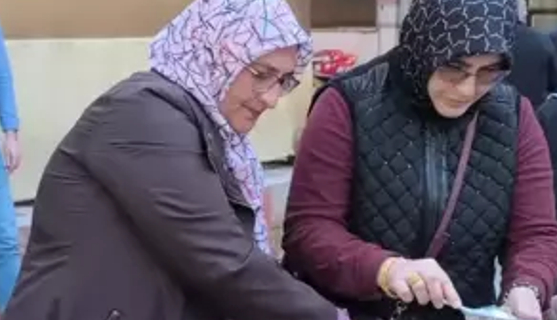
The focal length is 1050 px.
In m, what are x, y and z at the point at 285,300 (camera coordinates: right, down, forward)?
(0.01, 0.21, 1.55)

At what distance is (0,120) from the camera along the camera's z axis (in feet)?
13.8

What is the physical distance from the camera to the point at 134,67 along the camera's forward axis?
5.25 meters

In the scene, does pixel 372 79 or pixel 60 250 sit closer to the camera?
pixel 60 250

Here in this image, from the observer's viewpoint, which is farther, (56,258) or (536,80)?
(536,80)

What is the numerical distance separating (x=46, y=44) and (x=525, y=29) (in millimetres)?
2648

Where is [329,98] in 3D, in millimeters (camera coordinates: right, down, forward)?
(92, -114, 1977)

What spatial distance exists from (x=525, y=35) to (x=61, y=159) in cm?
466

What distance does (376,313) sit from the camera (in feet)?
6.32

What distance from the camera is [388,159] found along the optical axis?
6.30 ft

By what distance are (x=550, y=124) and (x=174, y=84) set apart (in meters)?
1.14

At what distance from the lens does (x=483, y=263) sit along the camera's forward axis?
1986 mm

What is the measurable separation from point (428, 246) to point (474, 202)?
11 cm

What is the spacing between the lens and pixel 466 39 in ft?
6.01

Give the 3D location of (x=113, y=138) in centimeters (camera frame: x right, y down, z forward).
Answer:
(-24, -3, 155)

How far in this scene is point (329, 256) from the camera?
1.86 metres

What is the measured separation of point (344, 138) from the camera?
6.34 feet

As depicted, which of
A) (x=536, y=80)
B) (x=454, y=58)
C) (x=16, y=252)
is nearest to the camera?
(x=454, y=58)

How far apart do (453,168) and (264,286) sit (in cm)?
55

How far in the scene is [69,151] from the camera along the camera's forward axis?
1604 mm

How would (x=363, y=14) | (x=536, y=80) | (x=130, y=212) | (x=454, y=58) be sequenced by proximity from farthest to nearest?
(x=363, y=14) > (x=536, y=80) > (x=454, y=58) > (x=130, y=212)

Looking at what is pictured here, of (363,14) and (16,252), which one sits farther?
(363,14)

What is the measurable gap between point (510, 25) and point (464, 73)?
118 mm
